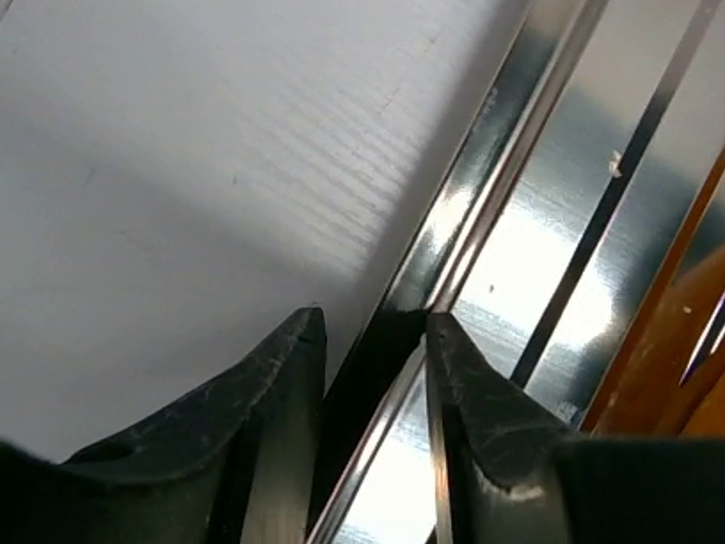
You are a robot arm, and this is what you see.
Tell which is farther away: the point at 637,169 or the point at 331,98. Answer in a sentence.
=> That's the point at 637,169.
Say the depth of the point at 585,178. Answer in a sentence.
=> It's about 6.4 in away.
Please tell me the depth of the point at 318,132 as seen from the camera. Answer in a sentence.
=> The depth is 5.6 in.
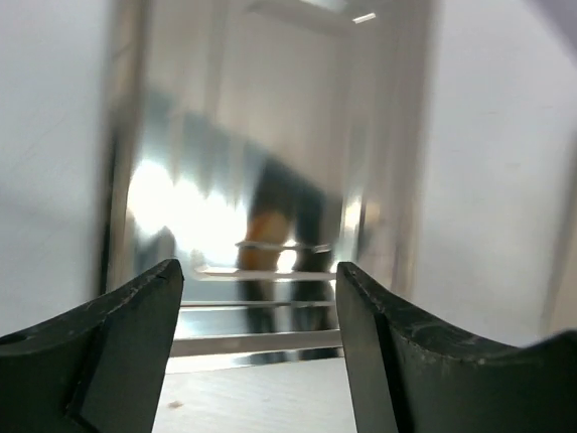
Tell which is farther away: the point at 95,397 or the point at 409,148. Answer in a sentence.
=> That's the point at 409,148.
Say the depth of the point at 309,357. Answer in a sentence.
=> It's about 12.5 in away.
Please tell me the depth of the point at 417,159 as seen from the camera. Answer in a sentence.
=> The depth is 14.5 in.
